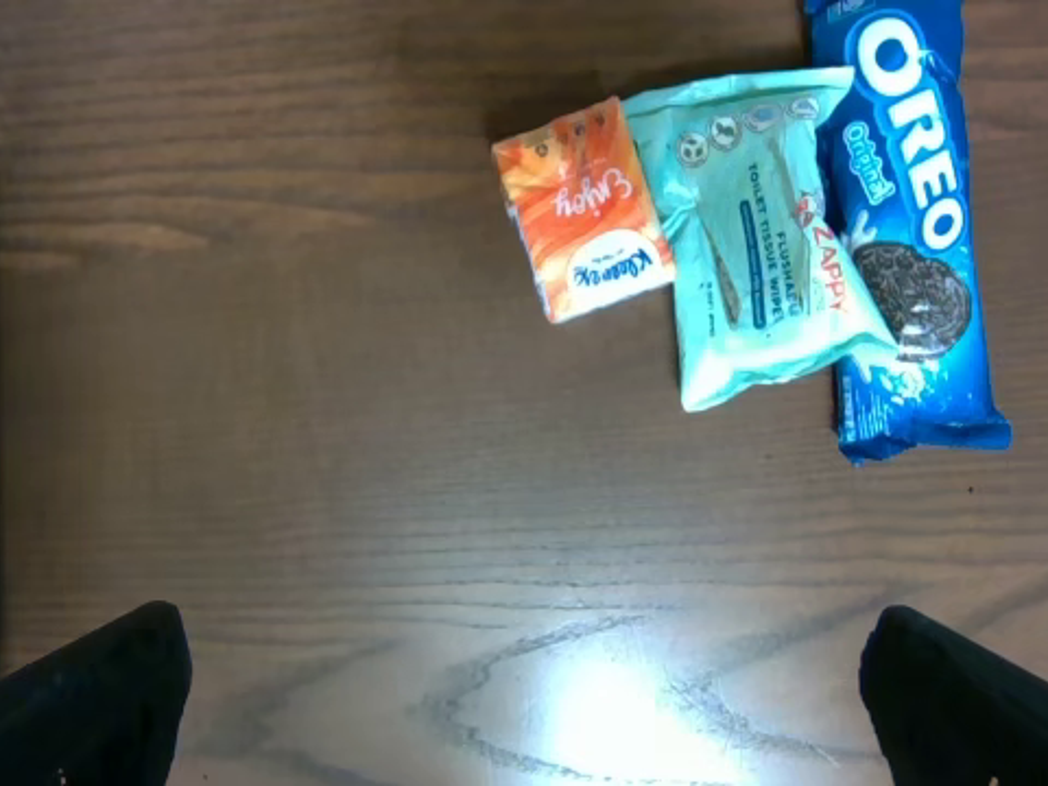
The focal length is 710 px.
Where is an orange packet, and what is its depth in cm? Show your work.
Pixel: (581, 206)
Opposite edges: (552, 124), (616, 300)
Size in the image = √((616 - 552)² + (300 - 124)²) = 187 px
Actual size ≈ 7.3 cm
Distance = focal length × actual size / size in the image = 710 × 7.3 / 187 = 27.7 cm
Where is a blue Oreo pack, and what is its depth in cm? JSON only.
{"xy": [915, 396], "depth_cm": 26.6}
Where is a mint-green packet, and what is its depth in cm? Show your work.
Pixel: (773, 304)
Opposite edges: (736, 76), (794, 376)
Size in the image = √((794 - 736)² + (376 - 76)²) = 306 px
Actual size ≈ 11.6 cm
Distance = focal length × actual size / size in the image = 710 × 11.6 / 306 = 26.9 cm
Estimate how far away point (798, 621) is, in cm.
30.0
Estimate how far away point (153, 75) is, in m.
0.312
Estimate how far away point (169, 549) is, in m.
0.316
